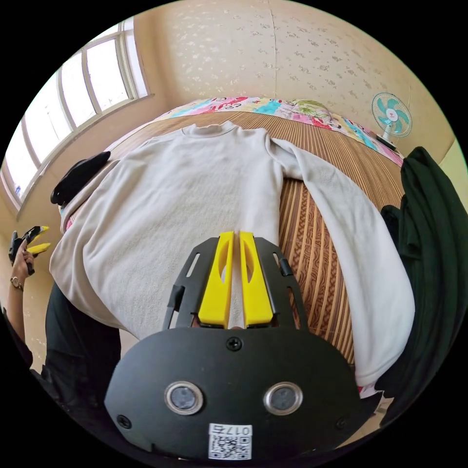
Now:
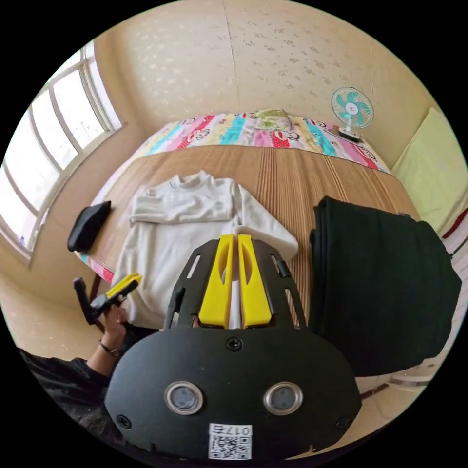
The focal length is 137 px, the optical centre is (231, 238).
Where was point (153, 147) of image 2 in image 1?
[175, 114]
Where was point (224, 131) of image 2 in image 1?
[258, 107]
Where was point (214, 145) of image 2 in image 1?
[245, 111]
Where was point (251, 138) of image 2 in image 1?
[288, 115]
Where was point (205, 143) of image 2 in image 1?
[235, 110]
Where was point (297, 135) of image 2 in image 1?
[338, 125]
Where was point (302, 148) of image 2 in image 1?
[345, 134]
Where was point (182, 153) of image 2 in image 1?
[205, 116]
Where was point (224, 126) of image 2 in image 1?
[257, 104]
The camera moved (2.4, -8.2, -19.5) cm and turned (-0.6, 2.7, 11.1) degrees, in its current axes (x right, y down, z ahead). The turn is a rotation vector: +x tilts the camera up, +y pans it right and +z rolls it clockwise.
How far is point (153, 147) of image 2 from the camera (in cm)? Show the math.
Match in image 1: (175, 114)
Lens distortion: too large to triangulate
Estimated depth ≈ 87.4 cm
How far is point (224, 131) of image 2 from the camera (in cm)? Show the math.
Match in image 1: (258, 107)
Lens distortion: too large to triangulate
Estimated depth ≈ 79.1 cm
